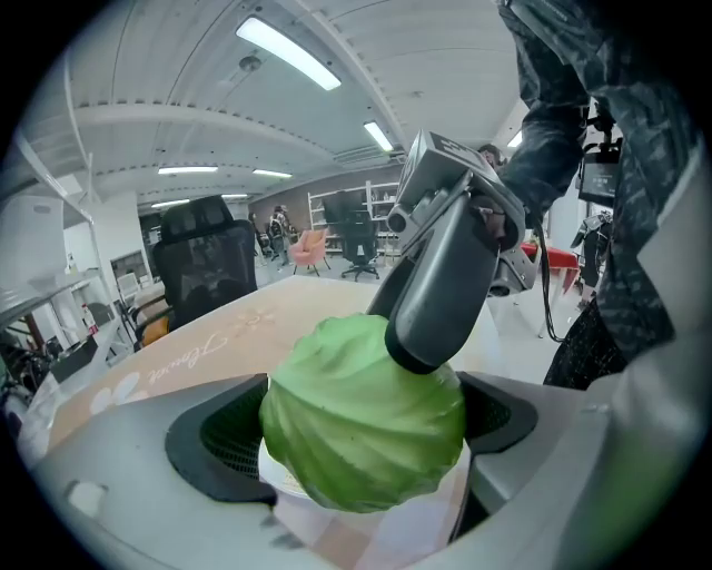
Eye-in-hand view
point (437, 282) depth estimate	0.06 m.
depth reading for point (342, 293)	0.42 m.
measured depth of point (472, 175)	0.08 m.
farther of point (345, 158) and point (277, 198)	Point (277, 198).
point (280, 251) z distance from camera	4.15 m.
